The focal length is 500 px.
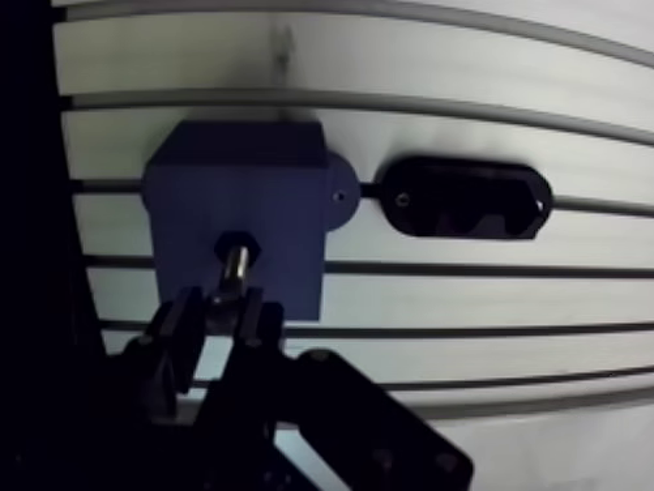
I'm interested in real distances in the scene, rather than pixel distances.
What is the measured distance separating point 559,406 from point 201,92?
35.9 cm

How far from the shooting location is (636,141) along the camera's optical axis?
27.1 cm

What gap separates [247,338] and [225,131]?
129 millimetres

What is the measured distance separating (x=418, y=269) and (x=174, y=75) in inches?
7.20

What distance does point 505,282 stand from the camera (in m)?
0.31

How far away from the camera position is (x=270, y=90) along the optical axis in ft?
0.82

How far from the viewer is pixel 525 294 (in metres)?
0.32

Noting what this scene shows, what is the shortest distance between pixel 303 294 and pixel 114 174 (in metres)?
0.13

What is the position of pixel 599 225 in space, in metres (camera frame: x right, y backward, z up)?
(0.181, -0.296, 0.014)

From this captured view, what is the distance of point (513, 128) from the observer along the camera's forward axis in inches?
10.31

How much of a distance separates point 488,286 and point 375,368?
3.81 inches

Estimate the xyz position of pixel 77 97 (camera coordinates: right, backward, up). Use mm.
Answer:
(-139, -247, 84)

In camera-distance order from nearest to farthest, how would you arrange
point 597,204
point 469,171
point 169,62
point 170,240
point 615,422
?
point 170,240, point 169,62, point 469,171, point 597,204, point 615,422

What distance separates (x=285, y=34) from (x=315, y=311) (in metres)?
0.14

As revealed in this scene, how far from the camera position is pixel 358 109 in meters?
0.26

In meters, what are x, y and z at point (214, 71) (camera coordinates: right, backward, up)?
(-0.056, -0.239, 0.089)

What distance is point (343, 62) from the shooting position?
0.791 ft

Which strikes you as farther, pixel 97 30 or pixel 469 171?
pixel 469 171

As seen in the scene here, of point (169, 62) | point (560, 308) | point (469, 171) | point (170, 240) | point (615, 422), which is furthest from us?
point (615, 422)

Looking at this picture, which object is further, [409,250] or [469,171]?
[409,250]

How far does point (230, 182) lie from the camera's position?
195mm

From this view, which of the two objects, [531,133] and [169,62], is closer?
[169,62]

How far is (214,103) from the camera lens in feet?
0.82
